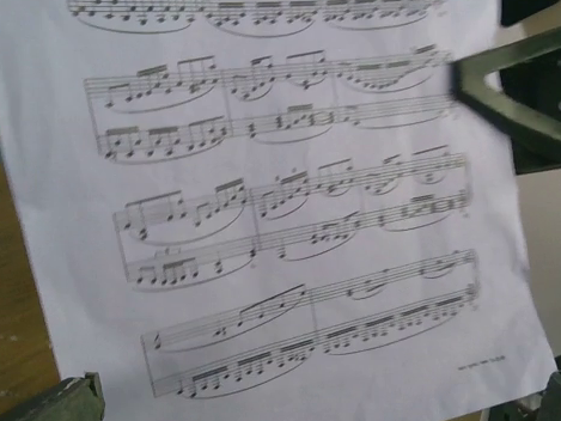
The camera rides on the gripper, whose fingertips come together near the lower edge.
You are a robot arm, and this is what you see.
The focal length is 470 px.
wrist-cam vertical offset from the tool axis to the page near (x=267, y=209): up: 4 mm
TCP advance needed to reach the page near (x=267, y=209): 93 mm
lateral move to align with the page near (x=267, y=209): left: 19 mm
